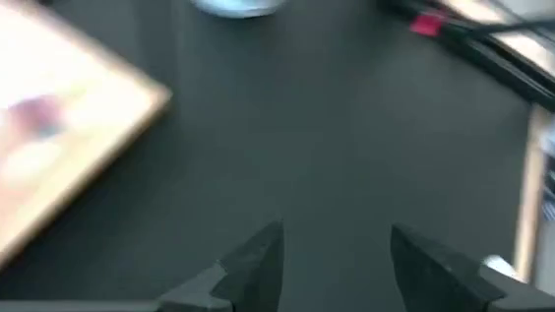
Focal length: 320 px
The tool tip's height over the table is 24.8 cm.
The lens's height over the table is 34.9 cm.
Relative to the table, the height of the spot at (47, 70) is 4.5 cm.
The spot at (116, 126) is 4.5 cm above the table.
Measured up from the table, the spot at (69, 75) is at 4.5 cm.
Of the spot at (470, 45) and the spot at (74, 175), the spot at (470, 45) is lower.
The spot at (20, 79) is 4.6 cm above the table.
